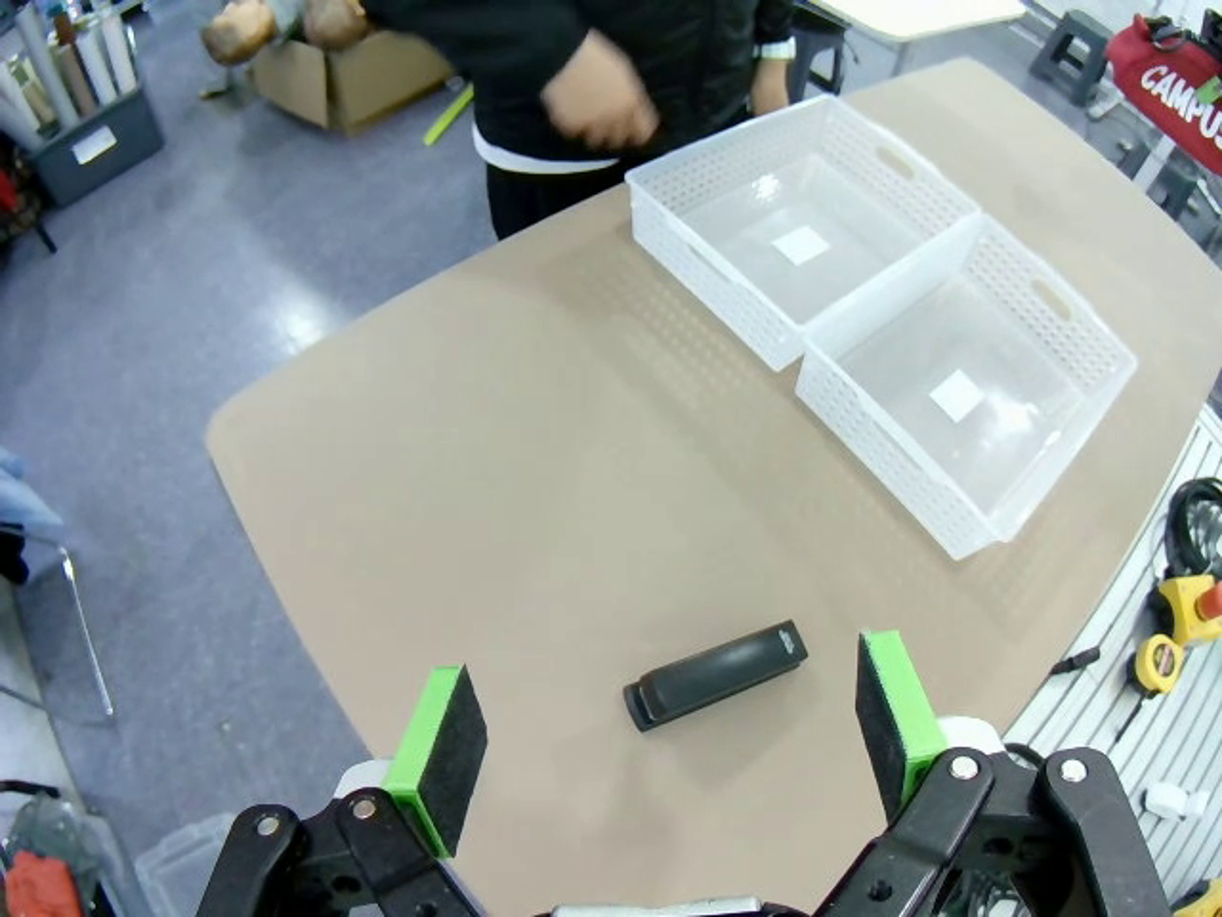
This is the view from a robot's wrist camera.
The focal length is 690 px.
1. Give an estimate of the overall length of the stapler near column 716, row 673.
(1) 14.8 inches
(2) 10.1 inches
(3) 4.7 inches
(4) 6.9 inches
3
